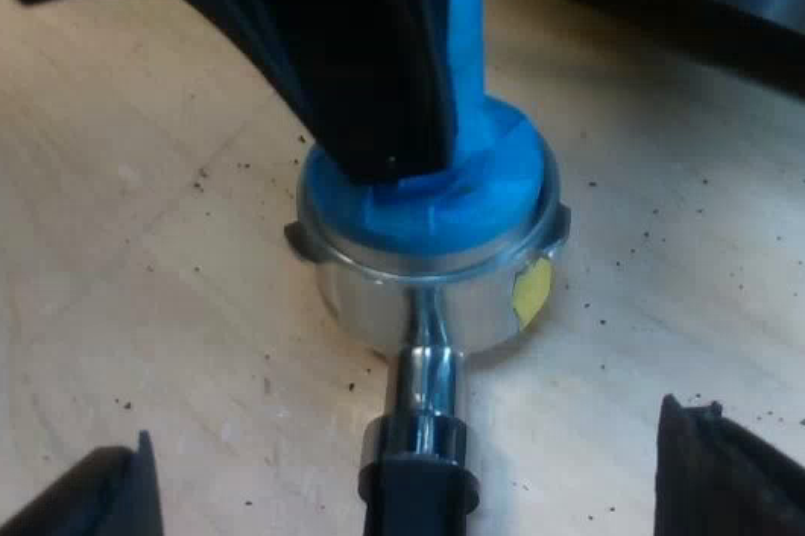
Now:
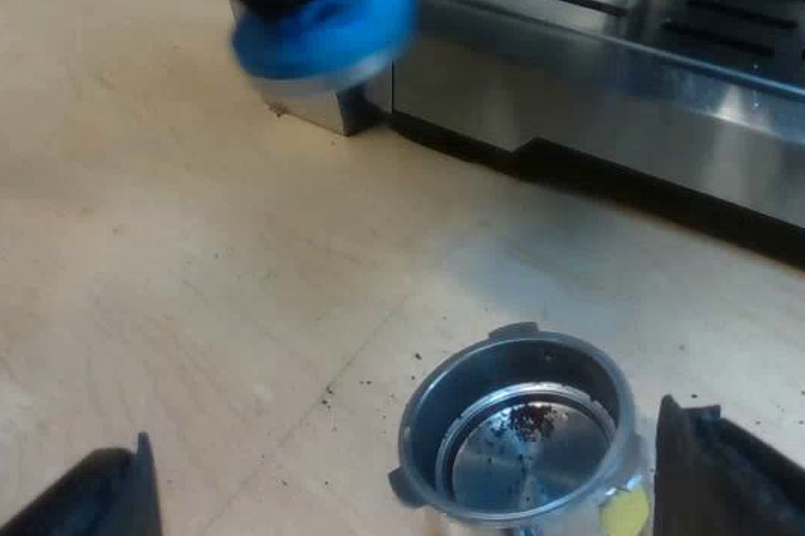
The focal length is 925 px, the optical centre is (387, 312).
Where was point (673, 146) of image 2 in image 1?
out of view
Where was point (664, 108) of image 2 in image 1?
out of view
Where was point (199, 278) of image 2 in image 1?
[57, 49]
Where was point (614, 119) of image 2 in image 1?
out of view
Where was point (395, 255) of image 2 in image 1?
hidden
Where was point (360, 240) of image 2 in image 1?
hidden
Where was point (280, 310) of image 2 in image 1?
[149, 86]
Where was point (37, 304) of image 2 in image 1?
out of view
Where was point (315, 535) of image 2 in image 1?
[182, 322]
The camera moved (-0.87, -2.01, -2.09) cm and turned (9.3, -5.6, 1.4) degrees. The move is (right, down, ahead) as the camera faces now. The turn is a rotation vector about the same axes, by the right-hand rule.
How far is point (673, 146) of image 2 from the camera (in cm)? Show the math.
Same point in image 1: out of view, so can't triangulate
Estimated depth ≈ 29.4 cm
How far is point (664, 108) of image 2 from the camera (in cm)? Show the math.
Same point in image 1: out of view, so can't triangulate
Estimated depth ≈ 29.1 cm
